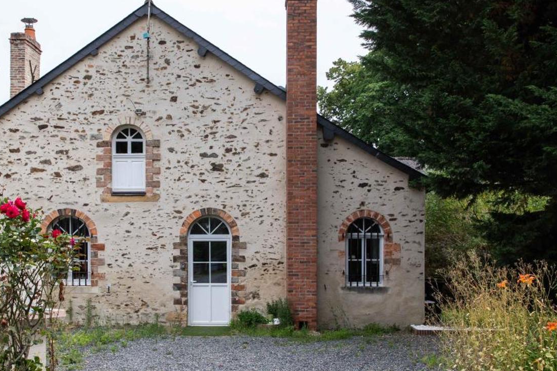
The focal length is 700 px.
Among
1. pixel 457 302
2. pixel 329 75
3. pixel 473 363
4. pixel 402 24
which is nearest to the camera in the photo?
pixel 473 363

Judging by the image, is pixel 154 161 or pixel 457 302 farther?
pixel 154 161

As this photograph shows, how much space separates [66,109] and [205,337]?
16.7 ft

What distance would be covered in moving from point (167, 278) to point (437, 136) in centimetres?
579

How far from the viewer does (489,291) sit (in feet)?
23.4

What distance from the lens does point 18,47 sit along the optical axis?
16008 millimetres

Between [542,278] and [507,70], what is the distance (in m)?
3.04

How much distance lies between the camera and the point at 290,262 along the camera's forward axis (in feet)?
42.6

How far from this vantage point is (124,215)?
1324 centimetres

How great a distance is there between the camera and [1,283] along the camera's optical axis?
661 centimetres

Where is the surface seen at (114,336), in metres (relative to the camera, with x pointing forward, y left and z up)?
(11.94, 2.84, -2.61)

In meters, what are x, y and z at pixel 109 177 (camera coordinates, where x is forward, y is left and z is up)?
(13.27, 3.27, 0.16)

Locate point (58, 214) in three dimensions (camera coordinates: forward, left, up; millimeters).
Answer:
(13138, 4218, -559)

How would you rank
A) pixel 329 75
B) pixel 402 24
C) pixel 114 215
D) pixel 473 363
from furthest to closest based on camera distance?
1. pixel 329 75
2. pixel 114 215
3. pixel 402 24
4. pixel 473 363

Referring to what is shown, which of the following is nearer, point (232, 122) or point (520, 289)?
point (520, 289)

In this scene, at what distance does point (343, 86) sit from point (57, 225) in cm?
1815

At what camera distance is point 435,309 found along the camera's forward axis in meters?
14.1

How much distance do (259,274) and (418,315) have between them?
10.2ft

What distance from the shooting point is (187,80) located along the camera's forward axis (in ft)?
43.9

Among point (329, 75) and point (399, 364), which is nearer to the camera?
point (399, 364)

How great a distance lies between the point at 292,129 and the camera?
13.0 metres

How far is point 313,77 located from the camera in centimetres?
1315

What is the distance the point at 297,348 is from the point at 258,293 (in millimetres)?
2406
